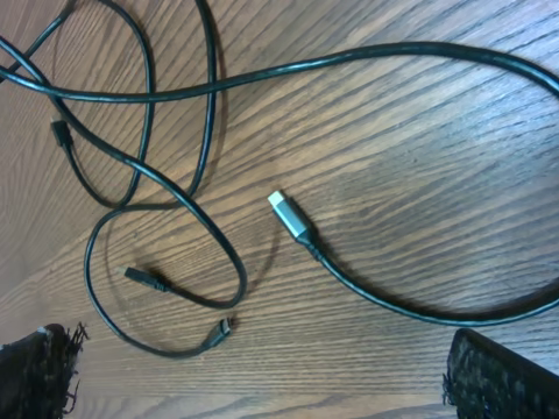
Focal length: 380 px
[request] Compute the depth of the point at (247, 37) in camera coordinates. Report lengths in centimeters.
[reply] roughly 20 cm
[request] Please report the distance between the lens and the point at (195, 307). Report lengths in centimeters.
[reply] roughly 27 cm
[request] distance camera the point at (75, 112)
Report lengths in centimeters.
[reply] roughly 32 cm
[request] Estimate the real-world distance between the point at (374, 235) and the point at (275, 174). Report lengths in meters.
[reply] roughly 0.06 m
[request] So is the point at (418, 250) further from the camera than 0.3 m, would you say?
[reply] no
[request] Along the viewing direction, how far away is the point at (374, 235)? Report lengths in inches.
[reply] roughly 7 in
